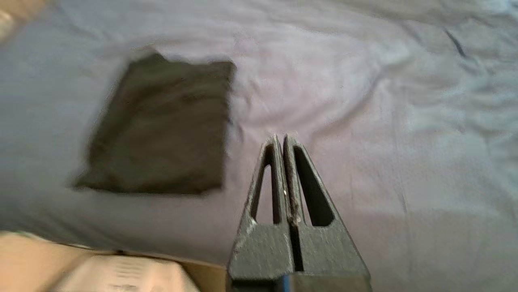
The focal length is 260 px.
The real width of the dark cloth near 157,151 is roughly 21.3 cm.
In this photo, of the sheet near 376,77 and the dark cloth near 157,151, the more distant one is the sheet.
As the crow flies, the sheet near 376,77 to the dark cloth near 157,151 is 47.0 cm.
